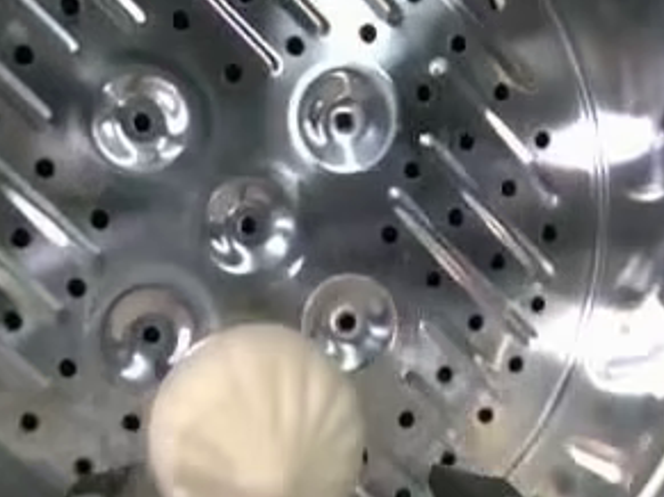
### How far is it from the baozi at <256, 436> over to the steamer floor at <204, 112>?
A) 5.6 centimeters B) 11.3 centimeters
B

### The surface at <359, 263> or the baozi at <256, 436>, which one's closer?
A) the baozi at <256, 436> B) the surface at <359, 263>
A

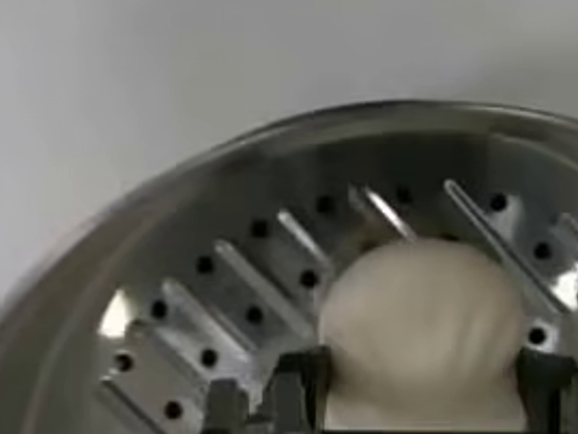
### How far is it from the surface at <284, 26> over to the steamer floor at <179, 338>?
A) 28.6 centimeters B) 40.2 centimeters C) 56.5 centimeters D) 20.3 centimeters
D

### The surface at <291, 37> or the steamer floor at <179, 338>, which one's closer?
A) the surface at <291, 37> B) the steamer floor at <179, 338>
B

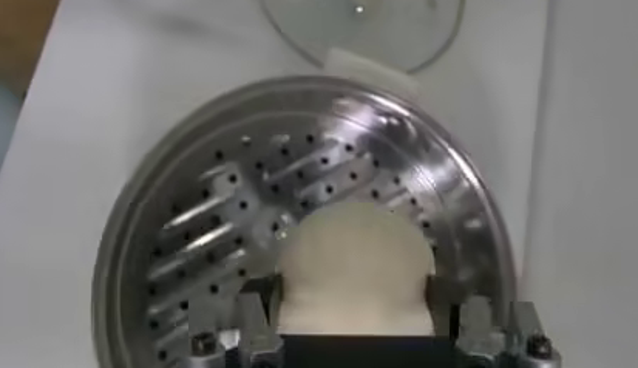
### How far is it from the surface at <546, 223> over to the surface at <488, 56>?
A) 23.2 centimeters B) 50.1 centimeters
A

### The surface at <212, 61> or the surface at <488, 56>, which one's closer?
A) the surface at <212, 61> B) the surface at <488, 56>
A

